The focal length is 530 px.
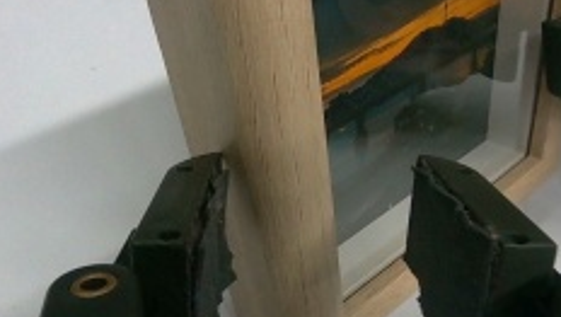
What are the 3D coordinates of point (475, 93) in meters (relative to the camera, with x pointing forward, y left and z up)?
(0.154, -0.057, 0.019)

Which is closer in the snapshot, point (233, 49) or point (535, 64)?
point (233, 49)

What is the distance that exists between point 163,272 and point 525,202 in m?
0.161

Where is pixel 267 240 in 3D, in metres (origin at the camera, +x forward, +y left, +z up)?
(0.098, 0.003, -0.015)

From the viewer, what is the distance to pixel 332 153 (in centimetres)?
11.7

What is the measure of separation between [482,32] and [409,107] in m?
0.033

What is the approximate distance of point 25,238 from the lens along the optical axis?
157 millimetres

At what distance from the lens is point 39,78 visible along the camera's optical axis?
0.650ft

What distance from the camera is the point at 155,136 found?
0.617 ft

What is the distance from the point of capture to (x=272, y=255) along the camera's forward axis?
0.099 meters

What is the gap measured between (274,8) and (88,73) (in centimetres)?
14.2

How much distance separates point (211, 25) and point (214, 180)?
0.084 ft

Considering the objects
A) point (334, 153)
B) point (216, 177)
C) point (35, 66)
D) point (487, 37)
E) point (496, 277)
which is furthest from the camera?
point (35, 66)

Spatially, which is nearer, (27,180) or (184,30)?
(184,30)

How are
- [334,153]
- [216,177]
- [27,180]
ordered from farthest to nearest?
[27,180], [334,153], [216,177]

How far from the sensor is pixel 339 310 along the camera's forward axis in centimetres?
11.7

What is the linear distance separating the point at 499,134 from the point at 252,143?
0.355ft

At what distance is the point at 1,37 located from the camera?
20.9cm

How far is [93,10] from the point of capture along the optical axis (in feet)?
0.742

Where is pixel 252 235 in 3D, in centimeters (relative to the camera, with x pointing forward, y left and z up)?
(10.1, 0.5, -1.5)

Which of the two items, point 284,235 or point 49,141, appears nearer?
point 284,235

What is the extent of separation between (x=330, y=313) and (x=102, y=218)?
0.086 metres

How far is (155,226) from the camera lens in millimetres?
74
